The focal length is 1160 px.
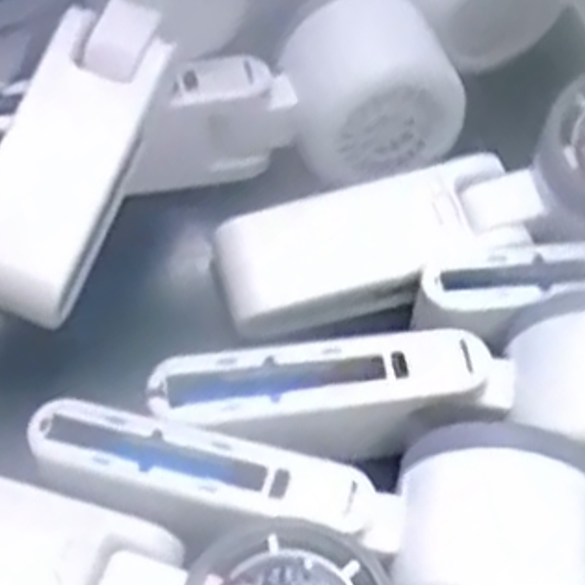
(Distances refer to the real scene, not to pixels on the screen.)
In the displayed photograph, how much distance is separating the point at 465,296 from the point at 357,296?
38 millimetres

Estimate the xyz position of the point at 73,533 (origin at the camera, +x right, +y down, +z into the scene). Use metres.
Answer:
(-0.063, 0.069, 0.325)

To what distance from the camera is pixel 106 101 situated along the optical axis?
1.231 feet

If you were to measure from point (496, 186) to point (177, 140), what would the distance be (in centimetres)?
11.0

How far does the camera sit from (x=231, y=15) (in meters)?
0.427

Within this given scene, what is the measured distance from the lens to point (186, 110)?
40.8cm

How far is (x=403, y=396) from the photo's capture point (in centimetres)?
35.8

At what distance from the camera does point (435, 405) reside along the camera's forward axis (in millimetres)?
362

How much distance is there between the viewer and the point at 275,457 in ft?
1.100

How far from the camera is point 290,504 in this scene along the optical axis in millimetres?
329

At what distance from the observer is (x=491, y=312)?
0.382 meters

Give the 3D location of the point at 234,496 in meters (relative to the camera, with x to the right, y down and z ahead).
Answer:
(-0.016, 0.058, 0.330)

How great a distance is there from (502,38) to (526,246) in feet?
0.375

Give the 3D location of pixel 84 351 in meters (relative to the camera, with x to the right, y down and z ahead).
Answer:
(-0.075, 0.021, 0.418)

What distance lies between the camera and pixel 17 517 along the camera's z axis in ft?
1.072
